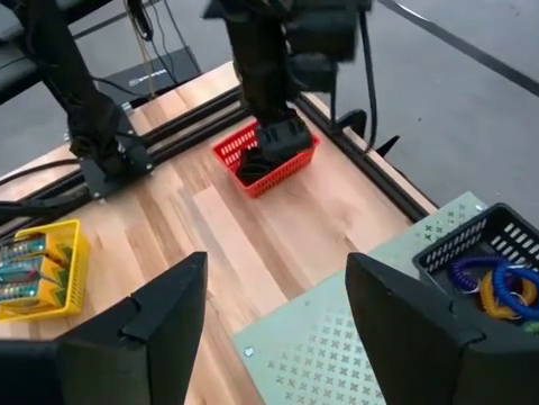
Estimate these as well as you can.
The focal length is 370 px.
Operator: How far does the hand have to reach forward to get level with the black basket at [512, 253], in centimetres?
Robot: About 22.5 centimetres
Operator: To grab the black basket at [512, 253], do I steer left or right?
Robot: Right
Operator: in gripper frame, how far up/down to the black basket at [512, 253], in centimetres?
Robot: Down by 11.6 centimetres
